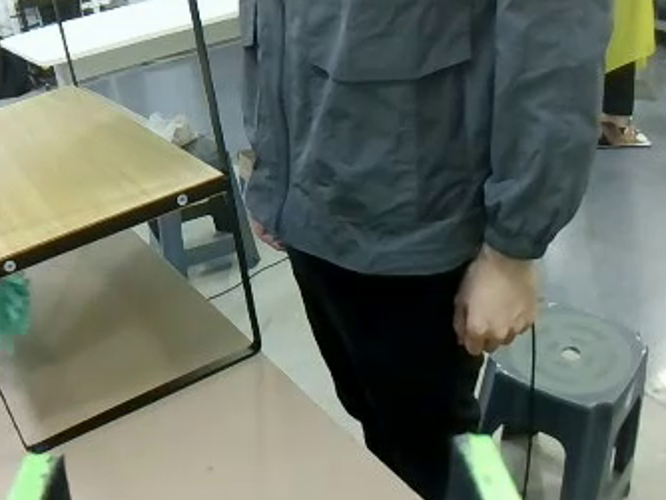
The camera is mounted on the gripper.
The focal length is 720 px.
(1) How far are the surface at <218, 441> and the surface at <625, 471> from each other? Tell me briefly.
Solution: About 105.6 centimeters apart.
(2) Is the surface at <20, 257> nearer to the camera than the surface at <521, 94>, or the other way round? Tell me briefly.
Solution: The surface at <20, 257> is nearer.
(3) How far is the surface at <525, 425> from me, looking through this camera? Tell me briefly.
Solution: 120.2 centimeters.
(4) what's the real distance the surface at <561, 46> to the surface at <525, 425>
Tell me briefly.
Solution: Close to 83.0 centimeters.
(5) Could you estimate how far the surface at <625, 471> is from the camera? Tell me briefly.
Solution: 127.6 centimeters, roughly.
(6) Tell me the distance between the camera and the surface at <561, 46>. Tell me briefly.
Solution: It's about 52.9 centimeters away.
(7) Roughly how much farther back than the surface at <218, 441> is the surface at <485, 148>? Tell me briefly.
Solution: About 13.5 centimeters further away.
